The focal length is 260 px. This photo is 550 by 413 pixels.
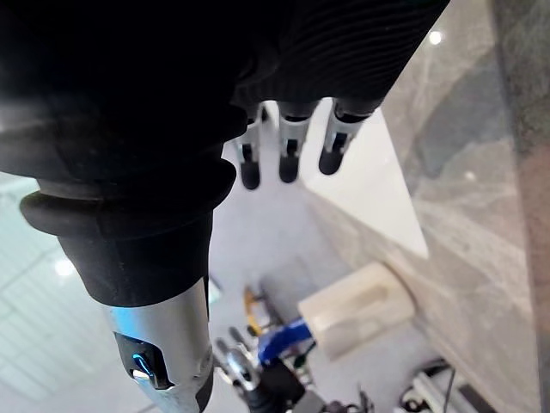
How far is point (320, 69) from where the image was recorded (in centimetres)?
7.4

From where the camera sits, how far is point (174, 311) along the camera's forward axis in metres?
0.08

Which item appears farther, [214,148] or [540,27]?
[540,27]

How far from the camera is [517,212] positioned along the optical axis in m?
0.14

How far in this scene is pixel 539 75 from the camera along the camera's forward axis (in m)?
0.12

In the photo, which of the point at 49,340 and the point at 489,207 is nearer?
the point at 489,207

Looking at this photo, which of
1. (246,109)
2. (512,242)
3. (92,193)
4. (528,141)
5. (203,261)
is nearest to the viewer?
(92,193)

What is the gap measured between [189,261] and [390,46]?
7.7 cm

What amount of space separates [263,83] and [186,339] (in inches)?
3.29

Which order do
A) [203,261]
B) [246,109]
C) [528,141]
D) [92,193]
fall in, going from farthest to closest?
[528,141] → [246,109] → [203,261] → [92,193]

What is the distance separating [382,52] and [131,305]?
9.4 cm

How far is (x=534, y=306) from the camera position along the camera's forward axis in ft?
0.57

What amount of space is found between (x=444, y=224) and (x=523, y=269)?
0.06 metres

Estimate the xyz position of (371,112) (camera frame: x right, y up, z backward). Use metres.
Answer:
(0.041, 0.043, -0.105)

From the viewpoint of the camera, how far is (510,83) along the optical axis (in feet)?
0.38

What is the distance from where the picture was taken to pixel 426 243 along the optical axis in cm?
26.1

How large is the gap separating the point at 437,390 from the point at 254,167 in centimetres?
95.4

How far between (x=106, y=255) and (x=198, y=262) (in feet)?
0.07

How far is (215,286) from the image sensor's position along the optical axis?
686mm

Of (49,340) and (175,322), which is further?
(49,340)

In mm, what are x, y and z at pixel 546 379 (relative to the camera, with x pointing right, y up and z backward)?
(233, -134, -212)

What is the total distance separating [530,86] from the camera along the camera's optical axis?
0.383ft

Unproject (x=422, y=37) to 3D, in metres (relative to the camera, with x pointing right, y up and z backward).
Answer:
(0.039, 0.047, -0.067)
